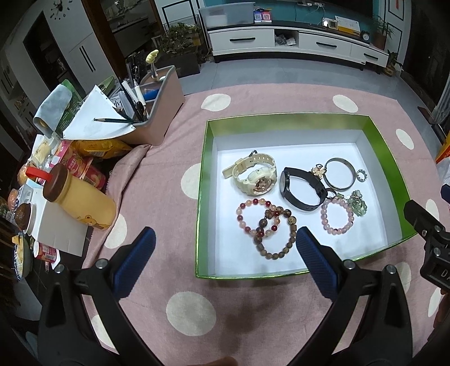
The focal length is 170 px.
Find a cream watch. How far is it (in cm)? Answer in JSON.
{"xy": [261, 179], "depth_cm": 22.5}
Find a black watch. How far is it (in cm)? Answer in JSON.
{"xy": [285, 178], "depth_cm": 21.9}
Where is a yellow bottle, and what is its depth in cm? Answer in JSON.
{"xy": [80, 198], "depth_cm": 19.9}
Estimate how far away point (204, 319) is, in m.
0.17
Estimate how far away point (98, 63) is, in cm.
150.8
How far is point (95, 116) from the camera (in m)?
0.28
